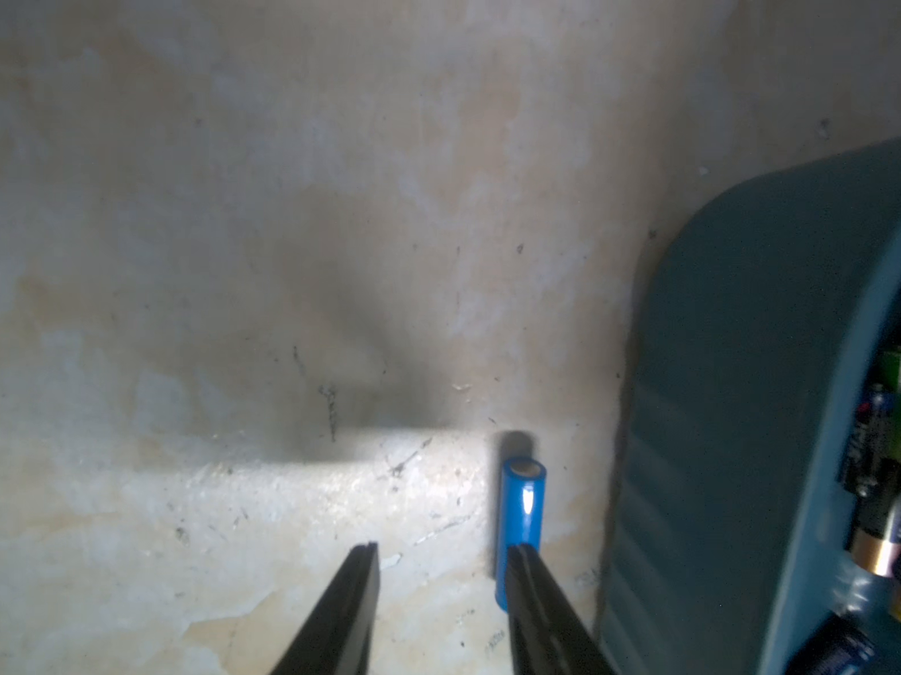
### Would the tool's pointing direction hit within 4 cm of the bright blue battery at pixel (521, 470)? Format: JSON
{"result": true}

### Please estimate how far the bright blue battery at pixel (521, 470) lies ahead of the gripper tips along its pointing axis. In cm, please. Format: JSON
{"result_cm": 2.9}

